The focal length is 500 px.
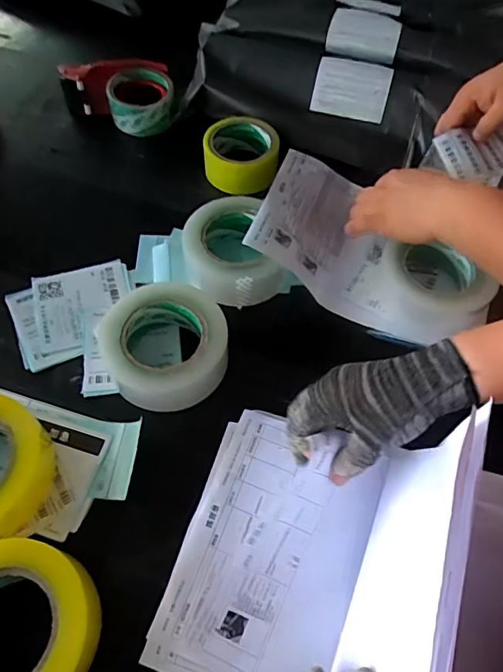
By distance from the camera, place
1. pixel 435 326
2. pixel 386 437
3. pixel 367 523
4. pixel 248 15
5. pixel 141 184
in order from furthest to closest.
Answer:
1. pixel 248 15
2. pixel 141 184
3. pixel 435 326
4. pixel 367 523
5. pixel 386 437

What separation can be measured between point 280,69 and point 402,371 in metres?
0.530

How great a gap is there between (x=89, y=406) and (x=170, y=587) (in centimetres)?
18.7

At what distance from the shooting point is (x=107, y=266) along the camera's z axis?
58.3cm

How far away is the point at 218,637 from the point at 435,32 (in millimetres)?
823

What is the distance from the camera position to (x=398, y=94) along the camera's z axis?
67.9cm

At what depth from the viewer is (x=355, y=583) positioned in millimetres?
427

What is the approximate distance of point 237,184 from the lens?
2.141 feet

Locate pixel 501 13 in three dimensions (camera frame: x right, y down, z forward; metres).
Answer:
(0.406, -0.524, 0.808)

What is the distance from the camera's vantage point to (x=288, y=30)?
0.751 m

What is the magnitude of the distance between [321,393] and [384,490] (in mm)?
122

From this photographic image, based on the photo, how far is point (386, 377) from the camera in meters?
0.379

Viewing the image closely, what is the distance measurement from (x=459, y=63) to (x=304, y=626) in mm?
745

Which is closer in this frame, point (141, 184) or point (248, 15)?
point (141, 184)

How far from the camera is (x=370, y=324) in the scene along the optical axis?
553mm

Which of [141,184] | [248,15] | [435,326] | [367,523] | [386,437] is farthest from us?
[248,15]

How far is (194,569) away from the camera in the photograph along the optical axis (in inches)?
16.44

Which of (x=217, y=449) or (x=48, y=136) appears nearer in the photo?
(x=217, y=449)

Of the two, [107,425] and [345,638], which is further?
[107,425]

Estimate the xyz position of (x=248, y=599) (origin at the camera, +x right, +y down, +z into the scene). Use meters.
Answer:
(-0.002, 0.213, 0.404)

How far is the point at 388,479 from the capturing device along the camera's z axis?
0.445 meters

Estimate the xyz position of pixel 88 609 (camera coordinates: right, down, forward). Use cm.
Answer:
(-12.7, 21.2, 38.5)

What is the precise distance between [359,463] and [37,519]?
28.6cm
